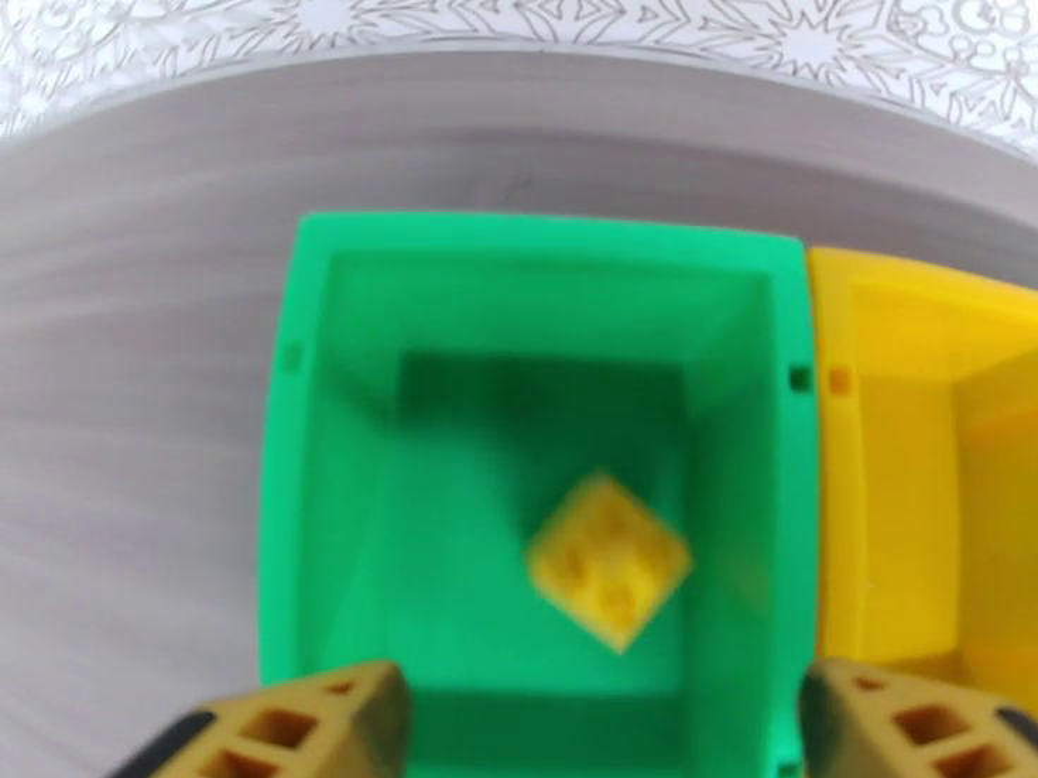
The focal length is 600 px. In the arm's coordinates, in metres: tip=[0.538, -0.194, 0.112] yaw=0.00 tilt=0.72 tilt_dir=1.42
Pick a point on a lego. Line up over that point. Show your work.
Lego: pixel (612, 561)
Going straight down, the gripper lands at: (556, 626)
Error right in the picture ≈ 0.011 m
Error up in the picture ≈ 0.023 m
Picture right, in the arm's axes = (cos(yaw), sin(yaw)) = (cos(0.00), sin(0.00)) = (1.000, 0.000)
Picture up, in the arm's axes = (-sin(yaw), cos(yaw)) = (0.000, 1.000)
Move = error right × picture right + error up × picture up = 0.011 × (1.000, 0.000) + 0.023 × (0.000, 1.000) = (0.011, 0.023) m
Goal = tip + move = (0.538, -0.194) + (0.011, 0.023) = (0.549, -0.171) m
Length of the move = √(0.011² + 0.023²) = 0.025 m
Lined up to begin with (within 0.02 m)? 0.025 ≥ 0.02, so no
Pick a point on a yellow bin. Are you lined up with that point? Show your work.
Yellow bin: pixel (904, 424)
Going straight down, the gripper lands at: (556, 626)
Error right in the picture ≈ 0.132 m
Error up in the picture ≈ 0.069 m
Picture right, in the arm's axes = (cos(yaw), sin(yaw)) = (cos(0.00), sin(0.00)) = (1.000, 0.000)
Picture up, in the arm's axes = (-sin(yaw), cos(yaw)) = (0.000, 1.000)
Move = error right × picture right + error up × picture up = 0.132 × (1.000, 0.000) + 0.069 × (0.000, 1.000) = (0.132, 0.069) m
Goal = tip + move = (0.538, -0.194) + (0.132, 0.069) = (0.670, -0.125) m
Length of the move = √(0.132² + 0.069²) = 0.149 m
Lined up (within 0.02 m)? 0.149 ≥ 0.02, so no
